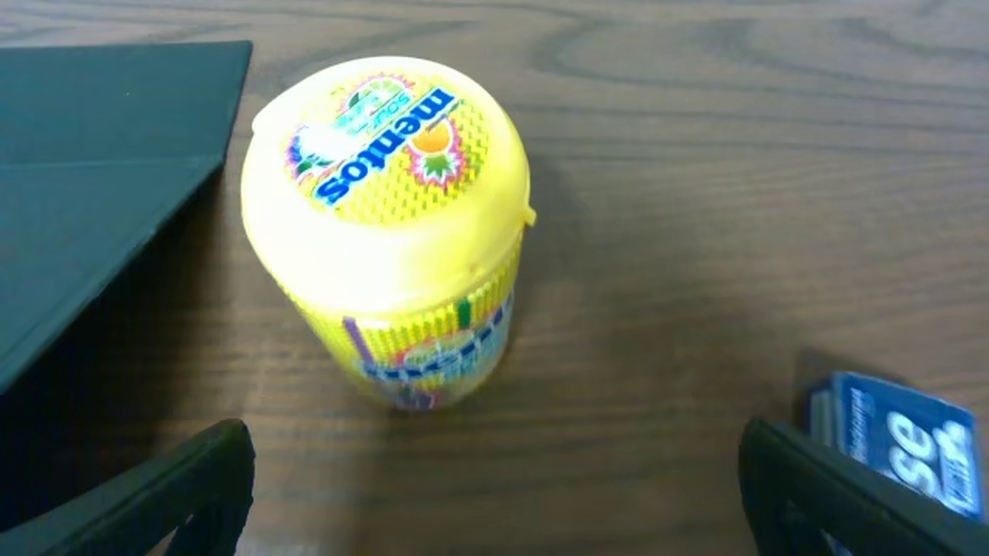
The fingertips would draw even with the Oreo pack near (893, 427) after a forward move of 0.04 metres.
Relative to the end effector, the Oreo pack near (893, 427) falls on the right.
